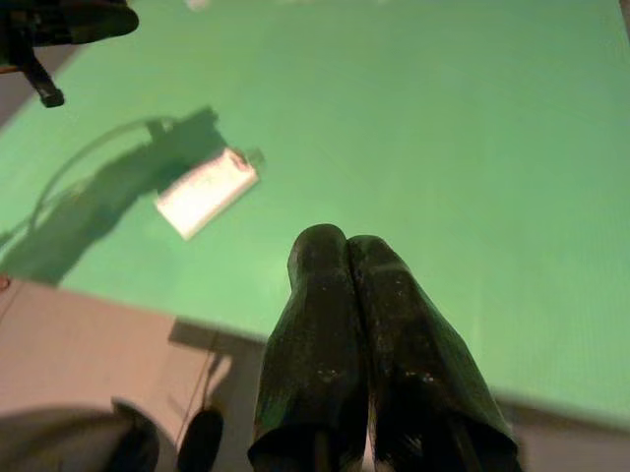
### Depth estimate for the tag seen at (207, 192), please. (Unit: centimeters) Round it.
33 cm

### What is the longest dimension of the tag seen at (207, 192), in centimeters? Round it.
10 cm

